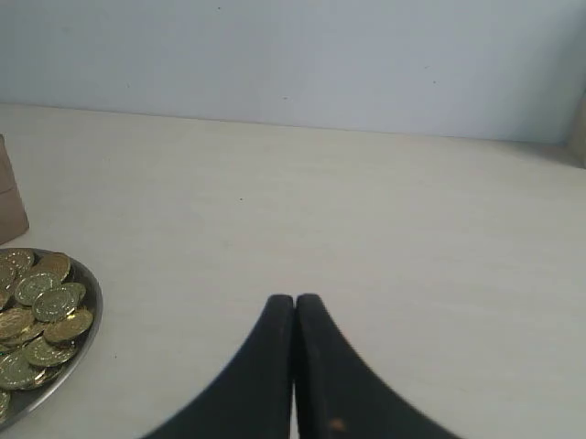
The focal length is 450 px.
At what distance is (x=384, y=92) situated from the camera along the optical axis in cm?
64.3

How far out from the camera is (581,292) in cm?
40.2

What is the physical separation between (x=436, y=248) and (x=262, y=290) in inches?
7.14

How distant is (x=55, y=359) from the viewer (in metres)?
0.315

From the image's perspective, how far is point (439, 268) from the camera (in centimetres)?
42.5

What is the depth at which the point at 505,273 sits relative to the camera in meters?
0.421

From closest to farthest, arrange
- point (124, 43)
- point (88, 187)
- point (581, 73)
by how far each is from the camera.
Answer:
point (88, 187) < point (581, 73) < point (124, 43)

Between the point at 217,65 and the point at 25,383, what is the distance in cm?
48.2

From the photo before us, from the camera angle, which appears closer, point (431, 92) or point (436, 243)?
point (436, 243)

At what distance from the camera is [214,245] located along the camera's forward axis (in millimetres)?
444

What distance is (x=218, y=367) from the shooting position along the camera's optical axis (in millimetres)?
326

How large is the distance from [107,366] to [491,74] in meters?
0.565

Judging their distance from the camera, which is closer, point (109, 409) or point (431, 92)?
point (109, 409)

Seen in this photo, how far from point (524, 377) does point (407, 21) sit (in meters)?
0.441

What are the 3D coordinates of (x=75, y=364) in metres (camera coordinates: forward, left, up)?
(0.308, 0.146, -0.110)

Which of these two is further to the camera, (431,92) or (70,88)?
(70,88)

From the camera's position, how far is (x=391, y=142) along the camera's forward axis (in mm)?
657

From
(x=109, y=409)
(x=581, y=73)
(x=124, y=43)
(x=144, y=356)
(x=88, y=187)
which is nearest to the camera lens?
(x=109, y=409)

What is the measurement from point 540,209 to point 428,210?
0.128 m

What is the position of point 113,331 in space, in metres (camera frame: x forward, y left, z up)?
(0.351, 0.138, -0.100)

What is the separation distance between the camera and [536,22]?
1.842ft

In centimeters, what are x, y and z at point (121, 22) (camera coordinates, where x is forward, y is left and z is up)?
(64.4, 24.0, 25.4)

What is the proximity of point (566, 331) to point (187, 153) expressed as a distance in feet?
1.535
